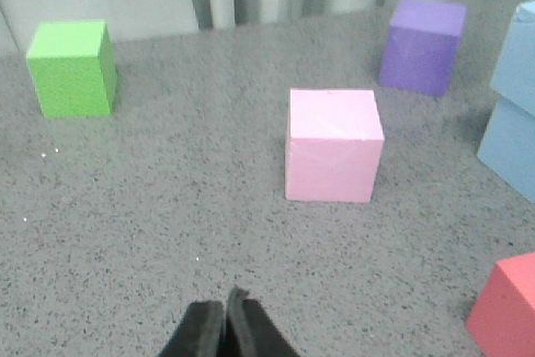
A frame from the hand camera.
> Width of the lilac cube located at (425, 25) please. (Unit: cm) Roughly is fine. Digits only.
6
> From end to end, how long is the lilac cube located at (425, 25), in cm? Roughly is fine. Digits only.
8
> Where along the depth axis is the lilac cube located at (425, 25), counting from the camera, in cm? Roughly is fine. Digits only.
47
